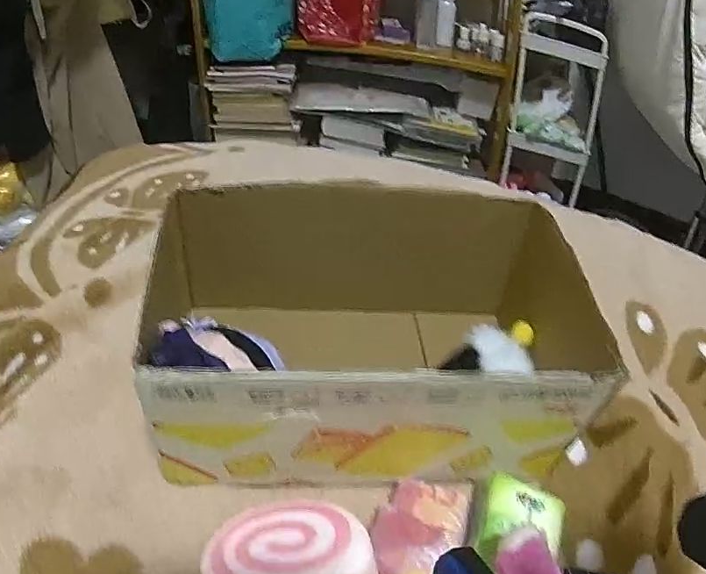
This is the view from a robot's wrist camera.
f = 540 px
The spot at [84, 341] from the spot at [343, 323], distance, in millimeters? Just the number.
192
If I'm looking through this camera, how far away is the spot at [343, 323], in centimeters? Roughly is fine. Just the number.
40
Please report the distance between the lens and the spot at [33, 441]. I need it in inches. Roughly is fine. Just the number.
11
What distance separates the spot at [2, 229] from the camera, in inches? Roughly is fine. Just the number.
43
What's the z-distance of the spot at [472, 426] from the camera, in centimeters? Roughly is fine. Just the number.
27
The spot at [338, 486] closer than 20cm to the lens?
No
